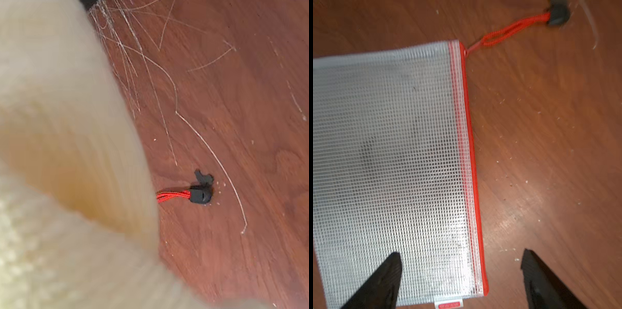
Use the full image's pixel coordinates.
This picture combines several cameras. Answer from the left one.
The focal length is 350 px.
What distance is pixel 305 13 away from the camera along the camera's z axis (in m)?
0.27

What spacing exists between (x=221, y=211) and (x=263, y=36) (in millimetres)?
128

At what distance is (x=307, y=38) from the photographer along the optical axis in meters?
0.26

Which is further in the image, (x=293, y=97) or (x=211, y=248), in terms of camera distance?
(x=211, y=248)

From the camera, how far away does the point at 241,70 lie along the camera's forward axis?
0.945 feet

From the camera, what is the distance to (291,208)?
26.6 cm

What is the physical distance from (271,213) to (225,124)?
0.07m

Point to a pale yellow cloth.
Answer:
(31, 225)

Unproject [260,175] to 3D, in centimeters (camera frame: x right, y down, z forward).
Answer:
(8.1, 1.7, 27.8)

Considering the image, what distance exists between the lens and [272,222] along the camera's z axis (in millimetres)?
273

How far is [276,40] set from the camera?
0.28 meters

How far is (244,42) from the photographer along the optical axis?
287 millimetres

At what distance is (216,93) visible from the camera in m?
0.30

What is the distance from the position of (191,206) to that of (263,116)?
0.299 ft

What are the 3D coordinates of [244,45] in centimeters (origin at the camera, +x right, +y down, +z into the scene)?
(6.7, -7.6, 28.7)

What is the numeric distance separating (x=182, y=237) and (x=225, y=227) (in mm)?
43

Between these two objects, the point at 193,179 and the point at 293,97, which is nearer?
the point at 293,97
